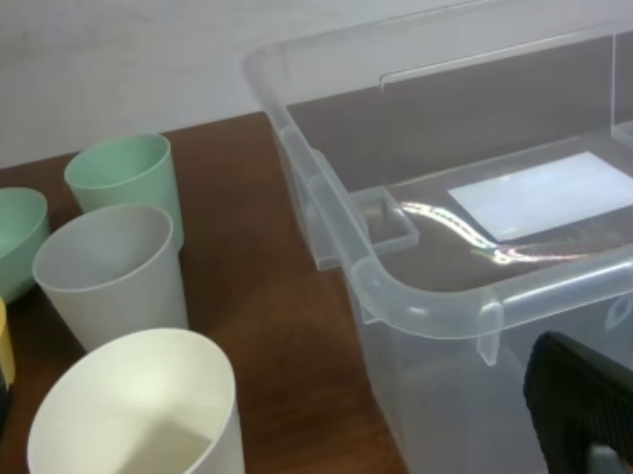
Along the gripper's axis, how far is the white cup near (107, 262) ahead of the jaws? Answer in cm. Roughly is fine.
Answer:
20 cm
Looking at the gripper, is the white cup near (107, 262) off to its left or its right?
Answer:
left
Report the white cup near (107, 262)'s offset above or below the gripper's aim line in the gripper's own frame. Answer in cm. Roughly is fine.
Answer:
12 cm down
